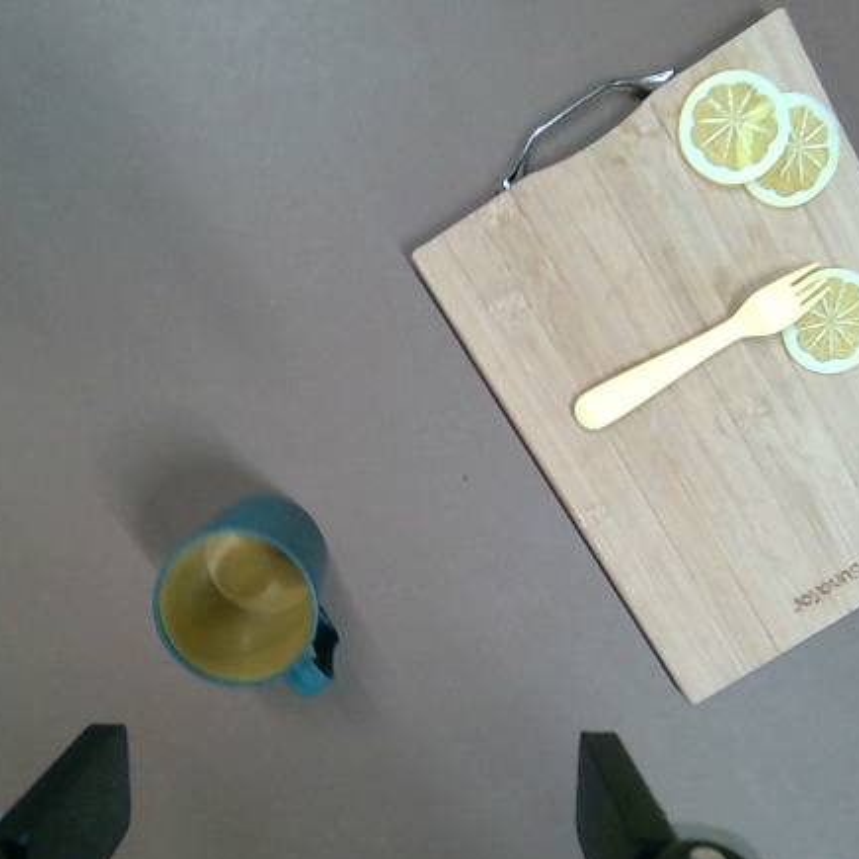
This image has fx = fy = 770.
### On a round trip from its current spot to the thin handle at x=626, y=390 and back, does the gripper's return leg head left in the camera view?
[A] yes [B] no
A

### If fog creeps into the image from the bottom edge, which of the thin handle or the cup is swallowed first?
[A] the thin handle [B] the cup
B

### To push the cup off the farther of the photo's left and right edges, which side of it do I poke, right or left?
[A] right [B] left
B

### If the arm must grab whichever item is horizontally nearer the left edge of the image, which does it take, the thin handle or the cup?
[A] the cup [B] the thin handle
A

